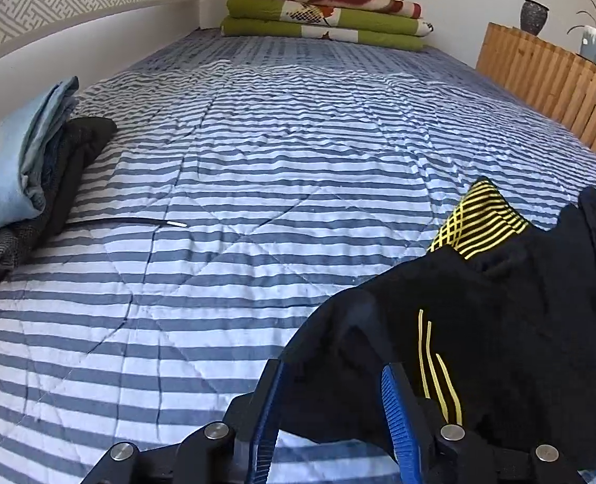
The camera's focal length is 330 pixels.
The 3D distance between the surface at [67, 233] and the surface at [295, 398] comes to 27.4 centimetres.
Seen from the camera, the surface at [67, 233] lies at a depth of 26.4 centimetres.
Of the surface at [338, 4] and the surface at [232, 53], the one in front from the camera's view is the surface at [232, 53].
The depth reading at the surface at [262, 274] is 23.6 centimetres.
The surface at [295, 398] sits 14.1 centimetres from the camera.
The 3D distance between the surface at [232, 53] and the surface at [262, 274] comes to 87.9 centimetres.
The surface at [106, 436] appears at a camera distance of 14.1 centimetres.
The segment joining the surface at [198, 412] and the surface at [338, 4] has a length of 141.2 centimetres.
